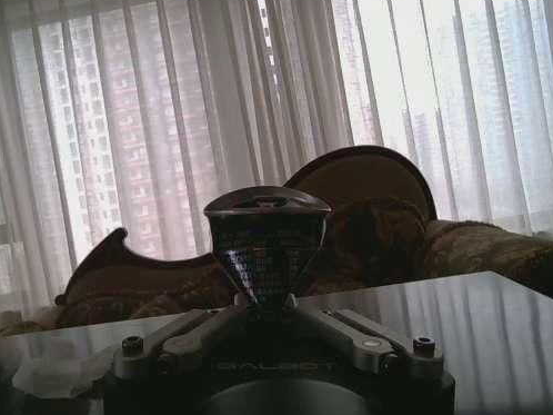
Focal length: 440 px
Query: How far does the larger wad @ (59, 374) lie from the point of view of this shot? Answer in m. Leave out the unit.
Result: 0.40
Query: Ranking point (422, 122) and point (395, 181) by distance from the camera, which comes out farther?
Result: point (422, 122)
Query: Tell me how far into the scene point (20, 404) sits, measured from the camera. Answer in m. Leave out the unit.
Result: 0.41
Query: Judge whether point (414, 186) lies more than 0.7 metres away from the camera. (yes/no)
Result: yes
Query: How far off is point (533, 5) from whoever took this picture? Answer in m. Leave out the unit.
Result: 2.37
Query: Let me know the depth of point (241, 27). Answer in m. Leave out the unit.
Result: 2.40
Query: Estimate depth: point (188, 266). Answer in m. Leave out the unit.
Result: 1.82
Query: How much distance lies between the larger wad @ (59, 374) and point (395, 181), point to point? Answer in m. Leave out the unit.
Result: 1.56
